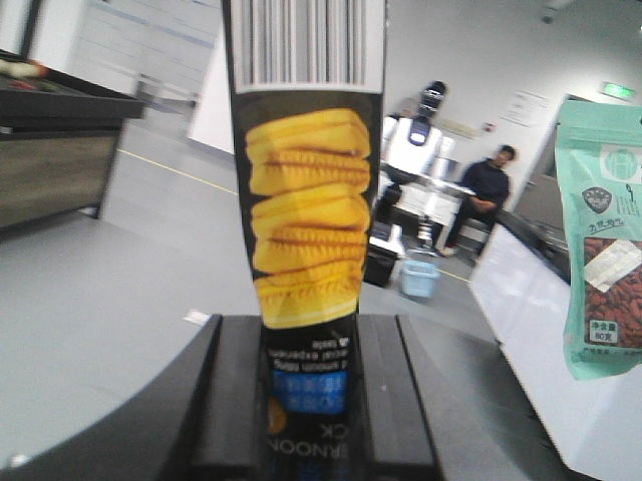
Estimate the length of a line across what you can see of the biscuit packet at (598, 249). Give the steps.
Real span ~ 17.7 cm
Opposite edges: (598, 104), (598, 377)
Span in pixels = 377 - 104 = 273 px
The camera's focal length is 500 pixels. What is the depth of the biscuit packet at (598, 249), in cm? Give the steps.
Distance from the camera = focal length * real span / span in pixels = 500 * 17.7 / 273 = 32.4 cm
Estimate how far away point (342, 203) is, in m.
0.081
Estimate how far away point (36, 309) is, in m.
1.896
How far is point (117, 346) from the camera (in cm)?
184.3
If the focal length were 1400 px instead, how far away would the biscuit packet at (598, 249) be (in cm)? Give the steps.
Distance from the camera = focal length * real span / span in pixels = 1400 * 17.7 / 273 = 90.8 cm
